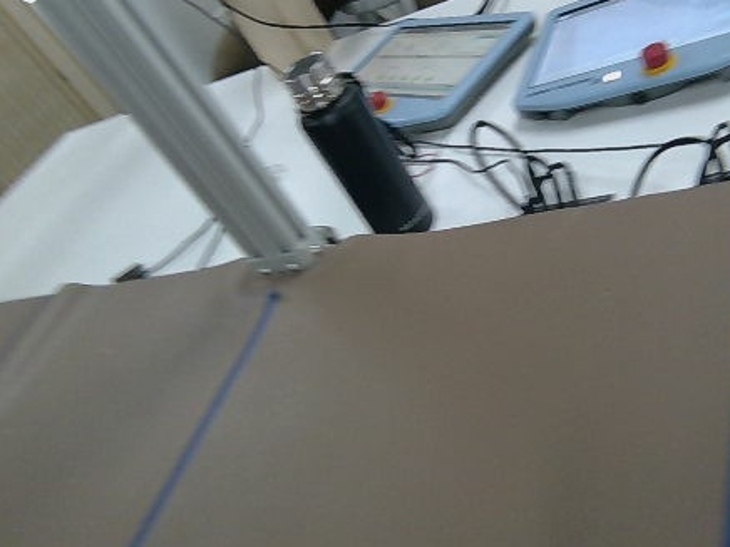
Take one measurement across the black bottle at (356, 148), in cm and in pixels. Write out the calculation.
Actual span ≈ 6.4 cm
Edges: (330, 165), (385, 131)
Span in pixels = √((385 − 330)² + (165 − 131)²) = 65 px
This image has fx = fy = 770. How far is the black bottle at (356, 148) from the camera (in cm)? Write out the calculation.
Depth = focal length × actual span ÷ span in pixels = 770 × 6.4 ÷ 65 = 75.8 cm
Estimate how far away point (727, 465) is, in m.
0.383
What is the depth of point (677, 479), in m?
0.389
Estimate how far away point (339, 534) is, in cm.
45.0
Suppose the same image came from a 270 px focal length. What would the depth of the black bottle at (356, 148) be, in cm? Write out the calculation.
Depth = focal length × actual span ÷ span in pixels = 270 × 6.4 ÷ 65 = 26.6 cm
